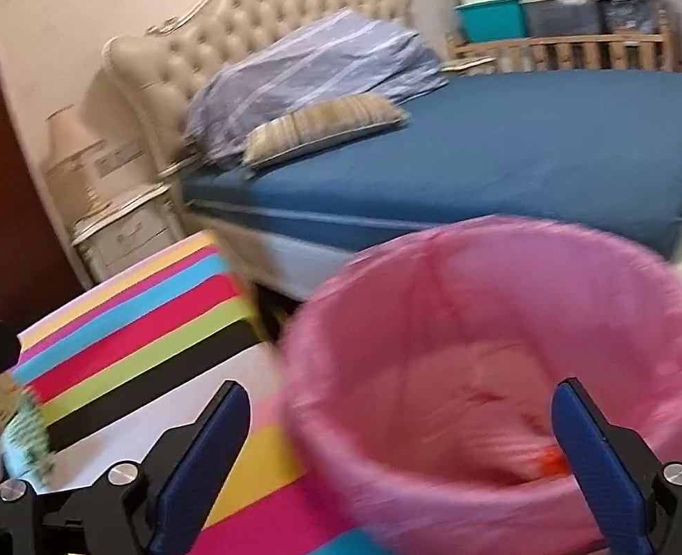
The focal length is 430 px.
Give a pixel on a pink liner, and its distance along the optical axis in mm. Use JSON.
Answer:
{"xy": [400, 314], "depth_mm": 314}

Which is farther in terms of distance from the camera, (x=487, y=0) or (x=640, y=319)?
(x=487, y=0)

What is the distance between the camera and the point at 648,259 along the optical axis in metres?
0.217

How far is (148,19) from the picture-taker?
1.715 metres

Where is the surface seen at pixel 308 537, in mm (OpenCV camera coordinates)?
(-19, 118, 171)

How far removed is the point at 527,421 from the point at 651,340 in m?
0.136

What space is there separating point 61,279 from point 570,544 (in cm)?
95.7

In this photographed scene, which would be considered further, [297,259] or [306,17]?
[306,17]

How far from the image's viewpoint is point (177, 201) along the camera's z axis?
1926 millimetres

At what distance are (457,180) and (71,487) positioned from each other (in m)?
0.793

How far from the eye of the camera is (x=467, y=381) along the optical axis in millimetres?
347

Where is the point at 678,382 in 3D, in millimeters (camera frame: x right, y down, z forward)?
(148, 48, 144)

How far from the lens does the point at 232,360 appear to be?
1.006 ft

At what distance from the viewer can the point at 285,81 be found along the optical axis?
1.663 m

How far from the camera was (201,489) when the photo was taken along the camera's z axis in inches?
3.33

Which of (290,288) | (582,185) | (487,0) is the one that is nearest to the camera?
(582,185)

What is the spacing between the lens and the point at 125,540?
57 millimetres

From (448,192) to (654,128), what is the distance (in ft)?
1.940
